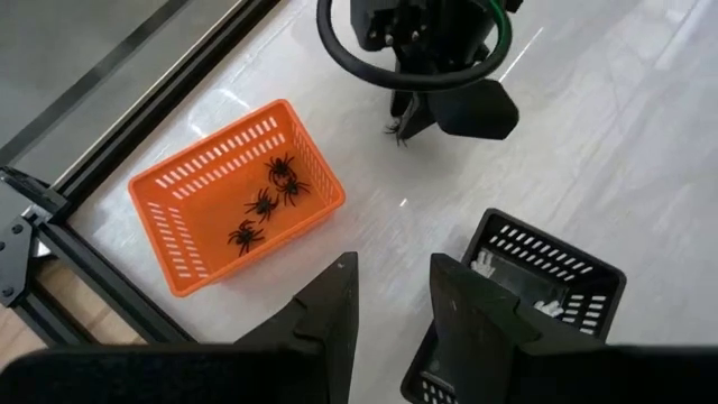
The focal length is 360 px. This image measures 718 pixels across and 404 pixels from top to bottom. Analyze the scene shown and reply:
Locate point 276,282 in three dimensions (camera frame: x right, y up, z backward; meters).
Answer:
(-0.078, -0.070, -0.329)

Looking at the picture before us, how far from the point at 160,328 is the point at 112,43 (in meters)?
1.74

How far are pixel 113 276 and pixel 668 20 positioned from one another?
0.61 meters

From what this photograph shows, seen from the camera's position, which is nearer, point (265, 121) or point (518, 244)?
point (518, 244)

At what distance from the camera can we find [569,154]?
1.147ft

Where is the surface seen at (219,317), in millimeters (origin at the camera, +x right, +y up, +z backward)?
(-128, -100, -323)

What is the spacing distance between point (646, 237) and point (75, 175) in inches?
21.17

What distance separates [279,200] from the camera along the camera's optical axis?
0.35 meters

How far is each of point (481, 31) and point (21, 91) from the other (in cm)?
199.4

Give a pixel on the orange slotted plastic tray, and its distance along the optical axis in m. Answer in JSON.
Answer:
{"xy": [185, 219], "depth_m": 0.342}

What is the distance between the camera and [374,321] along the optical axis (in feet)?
1.04

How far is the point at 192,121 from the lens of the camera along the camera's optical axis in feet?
1.25

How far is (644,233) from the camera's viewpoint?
324 mm

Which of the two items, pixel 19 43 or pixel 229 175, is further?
pixel 19 43

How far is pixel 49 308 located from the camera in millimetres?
320

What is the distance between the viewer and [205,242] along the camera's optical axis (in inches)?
13.30

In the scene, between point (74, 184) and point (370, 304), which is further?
point (74, 184)

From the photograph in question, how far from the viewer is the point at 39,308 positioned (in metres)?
0.32
